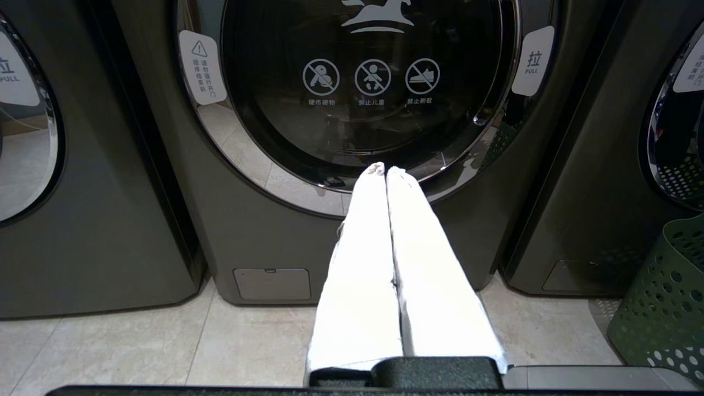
> Tell me the distance from the viewpoint to the spot at (512, 38).
1. 295 millimetres 2. 505 millimetres
2.
> The spot at (93, 329) nearer to the lens than the spot at (611, 137)?
1. Yes 2. No
2.
> Is the spot at (645, 327) or is the spot at (191, 53) the farther one from the camera?
1. the spot at (191, 53) 2. the spot at (645, 327)
2.
> From the camera's viewpoint, is the spot at (615, 88) closer in than the spot at (560, 135)?
1. No 2. Yes
2.
